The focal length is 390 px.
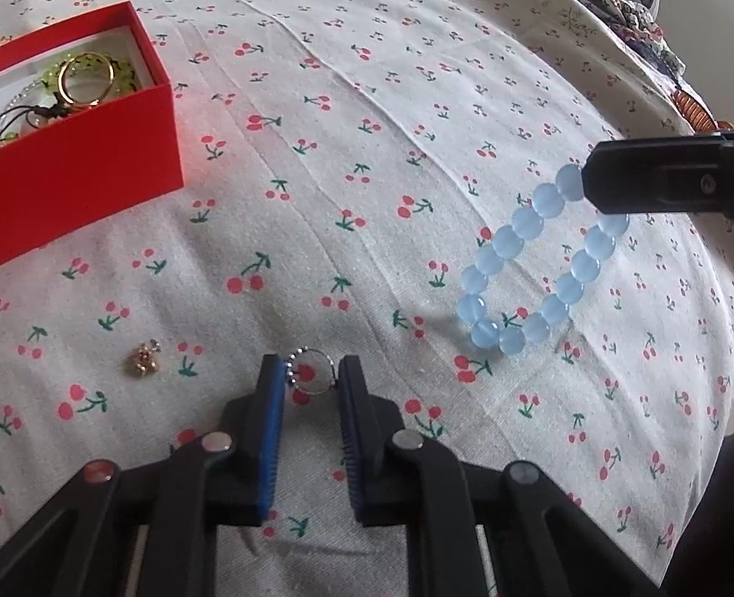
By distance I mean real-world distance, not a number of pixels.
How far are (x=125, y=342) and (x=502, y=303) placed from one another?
151 millimetres

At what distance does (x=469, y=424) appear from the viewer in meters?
0.129

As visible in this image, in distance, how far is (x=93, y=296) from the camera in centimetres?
11.7

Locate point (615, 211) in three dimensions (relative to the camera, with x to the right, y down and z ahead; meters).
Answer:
(0.073, -0.023, 0.094)

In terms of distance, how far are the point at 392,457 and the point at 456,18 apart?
0.375 meters

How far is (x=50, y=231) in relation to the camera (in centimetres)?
11.7

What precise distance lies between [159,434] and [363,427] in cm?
7.0

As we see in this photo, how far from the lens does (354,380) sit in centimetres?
10.8

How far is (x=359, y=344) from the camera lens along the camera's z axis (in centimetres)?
13.8

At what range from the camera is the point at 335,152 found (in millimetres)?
176

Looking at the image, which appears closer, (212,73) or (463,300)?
(463,300)

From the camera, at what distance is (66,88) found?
0.114m

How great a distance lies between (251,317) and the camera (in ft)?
0.433

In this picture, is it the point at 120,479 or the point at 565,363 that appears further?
the point at 565,363

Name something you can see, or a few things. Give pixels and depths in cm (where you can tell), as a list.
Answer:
- small silver ring (308,374)
- red jewelry box (12,197): 9.1 cm

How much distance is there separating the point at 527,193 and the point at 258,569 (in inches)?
8.58

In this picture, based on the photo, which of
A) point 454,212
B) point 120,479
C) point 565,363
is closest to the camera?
point 120,479

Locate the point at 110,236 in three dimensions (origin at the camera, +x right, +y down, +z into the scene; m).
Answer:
(-0.102, -0.024, 0.129)
